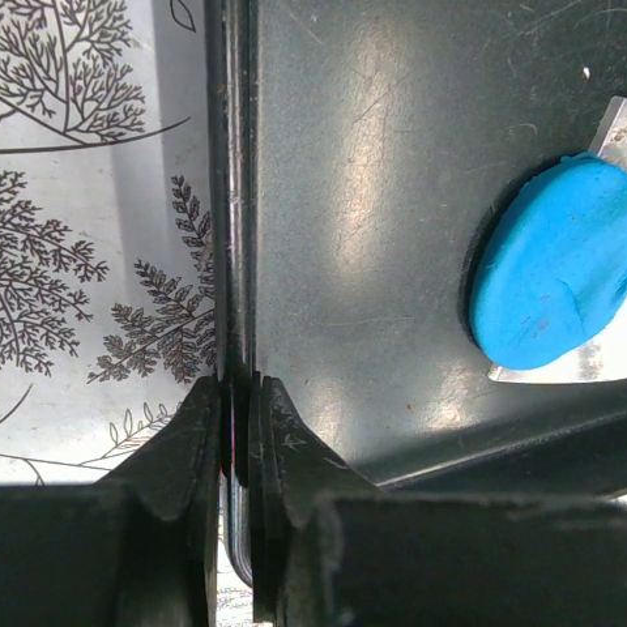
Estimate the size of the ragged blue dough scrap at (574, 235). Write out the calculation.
Physical size: about 6.7 cm
Edges: (505, 366), (612, 164)
Apparent size = sqrt((612 - 505)^2 + (366 - 164)^2) = 229 px
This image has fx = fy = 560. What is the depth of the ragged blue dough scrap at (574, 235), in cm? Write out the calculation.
Depth = focal length * physical size / apparent size = 560 * 6.7 / 229 = 16.4 cm
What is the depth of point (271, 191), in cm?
13.1
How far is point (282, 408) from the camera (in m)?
0.114
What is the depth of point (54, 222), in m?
0.118
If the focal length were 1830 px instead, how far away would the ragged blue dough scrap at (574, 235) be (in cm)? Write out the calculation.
Depth = focal length * physical size / apparent size = 1830 * 6.7 / 229 = 53.5 cm
